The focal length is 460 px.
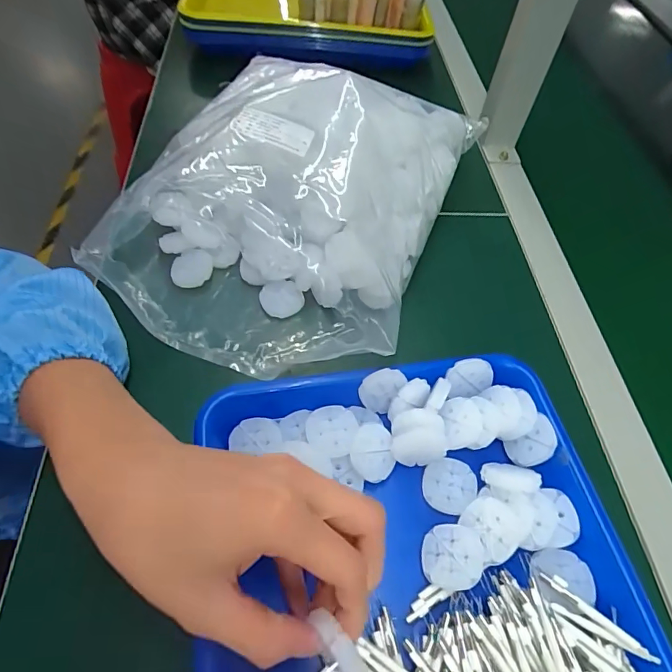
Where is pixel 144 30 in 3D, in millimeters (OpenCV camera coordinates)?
(-458, -733, 1104)

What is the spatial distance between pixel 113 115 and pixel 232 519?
1.448 meters

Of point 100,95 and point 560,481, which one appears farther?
point 100,95

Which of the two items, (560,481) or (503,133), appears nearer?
(560,481)

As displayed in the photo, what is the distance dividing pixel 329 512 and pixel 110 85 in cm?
142.3

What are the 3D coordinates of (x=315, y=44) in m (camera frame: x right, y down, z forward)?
(-0.029, -0.410, 0.647)

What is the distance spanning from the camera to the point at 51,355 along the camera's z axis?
0.280 meters

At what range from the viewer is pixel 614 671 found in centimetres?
23.8

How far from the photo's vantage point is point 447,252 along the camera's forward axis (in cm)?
53.6

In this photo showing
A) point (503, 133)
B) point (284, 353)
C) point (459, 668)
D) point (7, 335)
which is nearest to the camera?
point (459, 668)

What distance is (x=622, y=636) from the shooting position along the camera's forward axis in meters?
0.244

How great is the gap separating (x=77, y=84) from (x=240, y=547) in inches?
59.94

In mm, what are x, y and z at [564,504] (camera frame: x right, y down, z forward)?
(145, 107, 292)

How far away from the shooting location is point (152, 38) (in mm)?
1119

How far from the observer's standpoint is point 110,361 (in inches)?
12.42

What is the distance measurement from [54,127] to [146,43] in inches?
20.17

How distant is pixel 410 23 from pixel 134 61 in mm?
838

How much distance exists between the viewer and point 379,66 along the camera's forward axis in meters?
0.683

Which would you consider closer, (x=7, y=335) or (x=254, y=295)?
(x=7, y=335)

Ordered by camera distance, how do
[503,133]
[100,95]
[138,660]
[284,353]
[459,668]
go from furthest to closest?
[100,95], [503,133], [138,660], [284,353], [459,668]

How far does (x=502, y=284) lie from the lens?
57.3cm

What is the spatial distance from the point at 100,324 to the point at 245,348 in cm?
10.5

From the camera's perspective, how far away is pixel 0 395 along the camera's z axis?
278 mm
